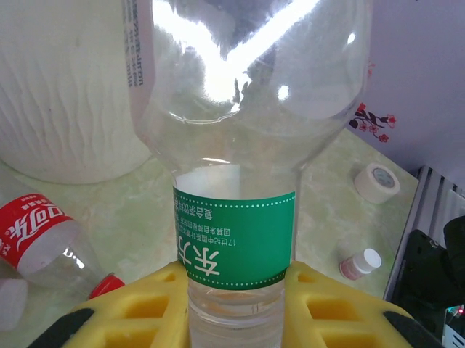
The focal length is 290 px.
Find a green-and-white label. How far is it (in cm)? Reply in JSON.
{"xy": [235, 243], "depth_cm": 7.6}
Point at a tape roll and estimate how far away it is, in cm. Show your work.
Location: (376, 184)
Endpoints: (363, 170), (390, 197)
Size in the image = sqrt((390 - 363)^2 + (197 - 170)^2) = 38 px
True size ≈ 6.3 cm
Depth = focal length * true size / size in the image = 290 * 6.3 / 38 = 48.1 cm
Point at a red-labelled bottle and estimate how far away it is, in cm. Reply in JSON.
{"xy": [46, 244], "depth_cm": 24.9}
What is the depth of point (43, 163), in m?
0.309
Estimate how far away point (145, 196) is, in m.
0.372
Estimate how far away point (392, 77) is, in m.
0.585
